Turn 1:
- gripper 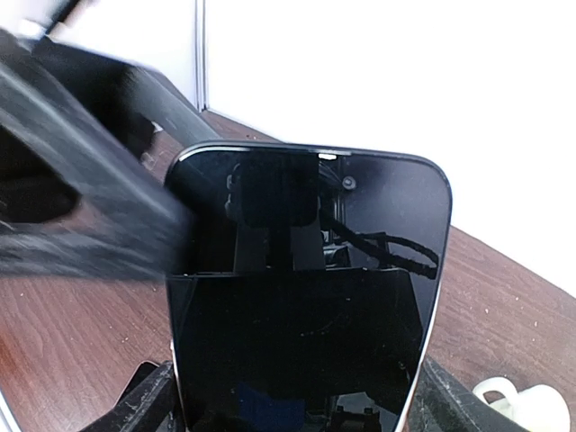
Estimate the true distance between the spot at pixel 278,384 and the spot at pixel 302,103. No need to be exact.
25 inches
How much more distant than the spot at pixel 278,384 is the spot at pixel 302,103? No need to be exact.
22 inches
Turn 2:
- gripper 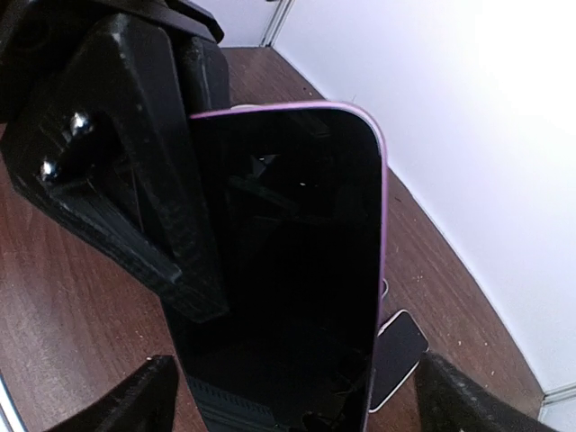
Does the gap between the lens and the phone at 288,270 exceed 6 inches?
Nope
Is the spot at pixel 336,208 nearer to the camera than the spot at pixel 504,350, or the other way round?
The spot at pixel 336,208
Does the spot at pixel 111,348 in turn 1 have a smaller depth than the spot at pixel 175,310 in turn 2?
Nope
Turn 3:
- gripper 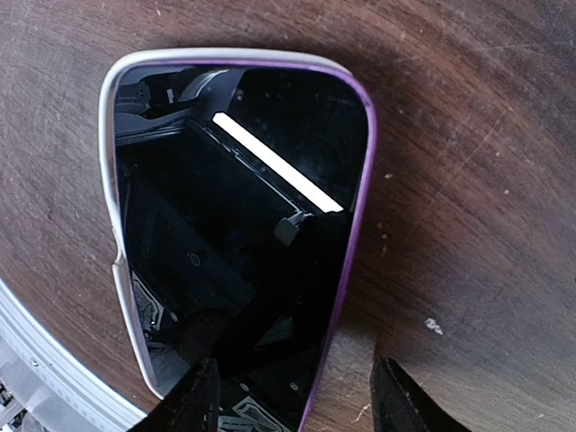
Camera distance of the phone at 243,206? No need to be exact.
3 inches
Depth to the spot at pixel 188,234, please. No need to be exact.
4 inches
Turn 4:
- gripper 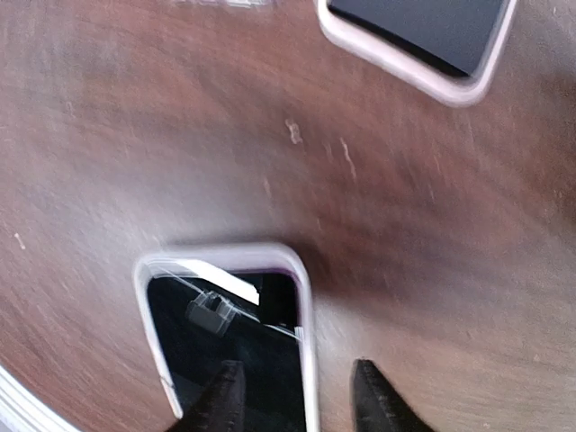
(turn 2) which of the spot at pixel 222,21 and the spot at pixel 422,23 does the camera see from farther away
The spot at pixel 222,21
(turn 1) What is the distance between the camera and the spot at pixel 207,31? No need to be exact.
27 inches
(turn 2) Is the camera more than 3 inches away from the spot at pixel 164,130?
Nope
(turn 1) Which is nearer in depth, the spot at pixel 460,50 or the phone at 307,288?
The phone at 307,288
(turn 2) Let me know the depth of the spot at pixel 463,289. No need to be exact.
20 inches
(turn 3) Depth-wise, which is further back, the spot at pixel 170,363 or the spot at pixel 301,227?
The spot at pixel 170,363
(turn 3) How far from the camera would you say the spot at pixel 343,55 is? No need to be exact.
3 inches
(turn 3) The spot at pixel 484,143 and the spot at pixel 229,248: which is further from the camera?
The spot at pixel 229,248
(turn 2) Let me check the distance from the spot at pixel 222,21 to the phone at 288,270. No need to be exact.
29 inches
